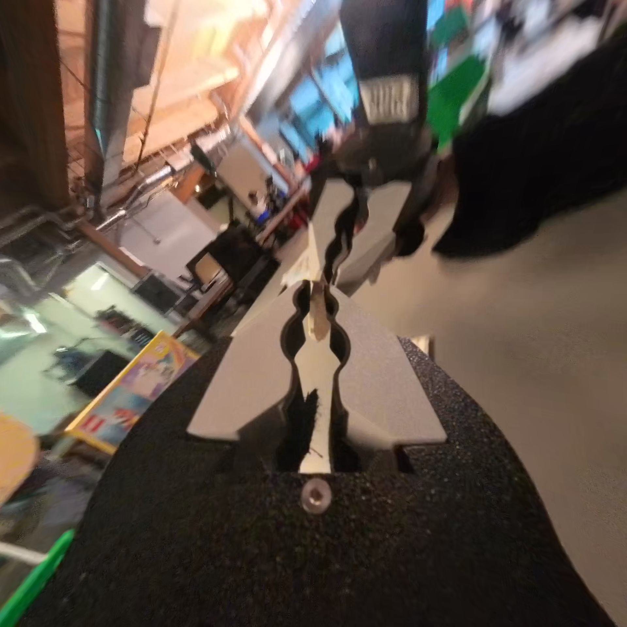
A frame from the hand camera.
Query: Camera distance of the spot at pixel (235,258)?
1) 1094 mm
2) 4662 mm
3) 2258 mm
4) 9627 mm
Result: 3)
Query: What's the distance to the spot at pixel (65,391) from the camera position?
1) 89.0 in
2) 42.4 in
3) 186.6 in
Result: 3)
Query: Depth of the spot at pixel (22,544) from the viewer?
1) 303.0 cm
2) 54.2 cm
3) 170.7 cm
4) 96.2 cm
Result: 1)
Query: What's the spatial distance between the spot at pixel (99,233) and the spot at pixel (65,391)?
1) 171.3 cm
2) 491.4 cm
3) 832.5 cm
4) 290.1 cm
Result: 4)
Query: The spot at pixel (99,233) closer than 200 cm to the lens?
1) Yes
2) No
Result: 2)
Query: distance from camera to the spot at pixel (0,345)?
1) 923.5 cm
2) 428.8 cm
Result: 2)
